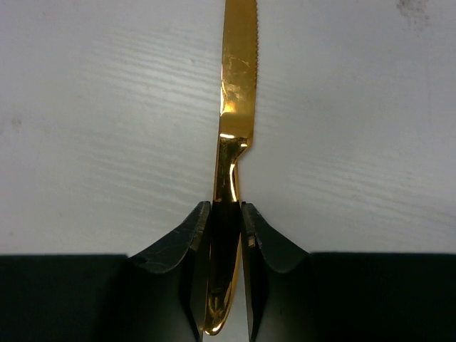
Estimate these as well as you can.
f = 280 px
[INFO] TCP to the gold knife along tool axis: 2.4in
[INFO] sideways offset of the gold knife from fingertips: right: 0.3in
